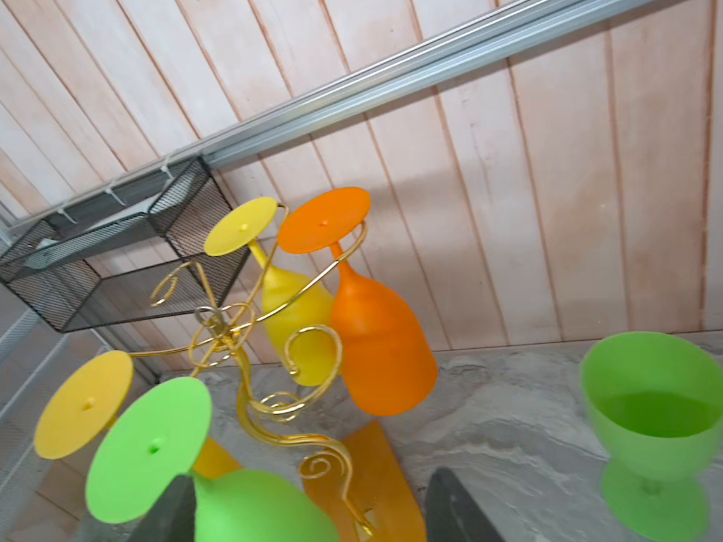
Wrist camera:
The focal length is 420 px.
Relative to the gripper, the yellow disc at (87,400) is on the left.
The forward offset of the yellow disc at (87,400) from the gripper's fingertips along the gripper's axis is 16.0 centimetres.
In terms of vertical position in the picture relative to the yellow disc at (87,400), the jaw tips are further down.
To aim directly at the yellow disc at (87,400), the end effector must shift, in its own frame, down.
